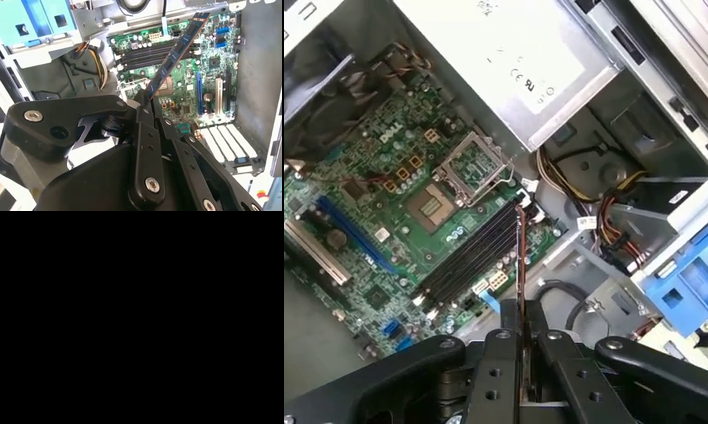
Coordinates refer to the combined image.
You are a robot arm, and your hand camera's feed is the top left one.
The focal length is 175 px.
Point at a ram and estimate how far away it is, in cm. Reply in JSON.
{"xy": [176, 52], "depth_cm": 14.6}
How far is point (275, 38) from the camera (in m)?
0.246
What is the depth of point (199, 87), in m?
0.370
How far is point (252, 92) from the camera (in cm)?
33.1
